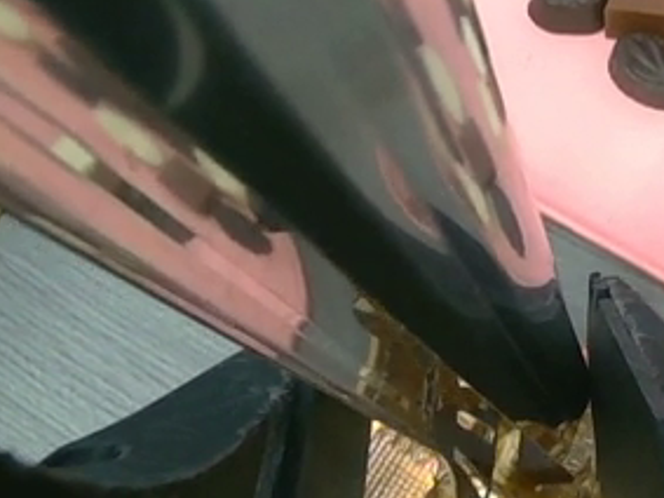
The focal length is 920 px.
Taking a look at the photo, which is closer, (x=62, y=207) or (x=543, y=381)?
(x=62, y=207)

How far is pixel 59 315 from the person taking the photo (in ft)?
1.25

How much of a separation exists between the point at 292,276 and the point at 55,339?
315 millimetres

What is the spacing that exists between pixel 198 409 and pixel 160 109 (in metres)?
0.04

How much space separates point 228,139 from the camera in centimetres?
6.6

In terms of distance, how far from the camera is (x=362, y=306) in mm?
91

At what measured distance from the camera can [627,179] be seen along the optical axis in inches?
12.87

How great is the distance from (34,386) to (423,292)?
1.020 ft

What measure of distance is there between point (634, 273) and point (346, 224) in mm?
264

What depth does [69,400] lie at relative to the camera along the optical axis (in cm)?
37.0

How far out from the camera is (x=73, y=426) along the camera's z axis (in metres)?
0.37

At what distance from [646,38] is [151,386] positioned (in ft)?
0.74

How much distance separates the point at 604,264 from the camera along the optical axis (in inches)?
12.75

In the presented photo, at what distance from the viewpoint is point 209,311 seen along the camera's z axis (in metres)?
0.08

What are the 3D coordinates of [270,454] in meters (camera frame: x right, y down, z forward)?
(-0.005, 0.018, 0.083)

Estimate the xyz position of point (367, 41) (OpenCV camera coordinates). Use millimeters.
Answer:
(3, -15, 67)

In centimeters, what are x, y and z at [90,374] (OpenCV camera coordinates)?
(-8.9, 4.6, 37.0)

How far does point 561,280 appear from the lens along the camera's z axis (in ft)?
1.08
